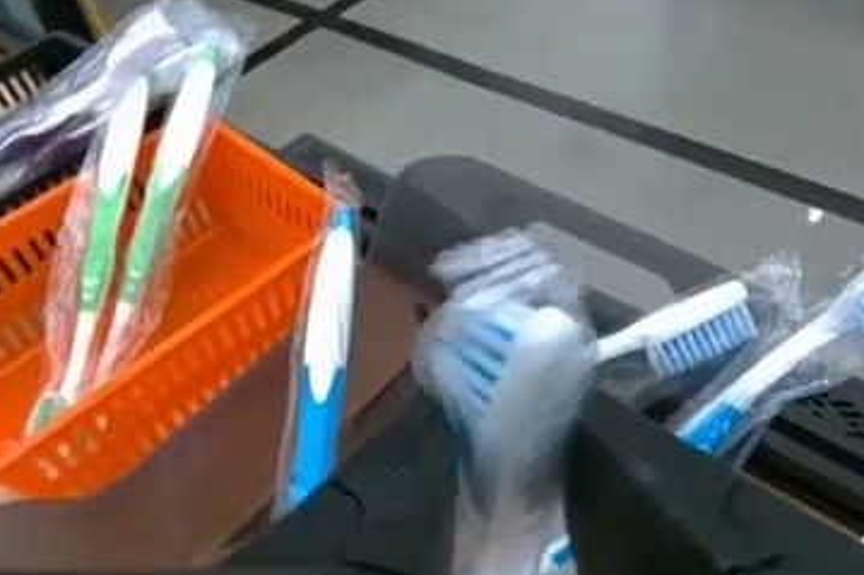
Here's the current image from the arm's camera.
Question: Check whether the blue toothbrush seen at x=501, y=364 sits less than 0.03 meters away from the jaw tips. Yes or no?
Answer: Yes

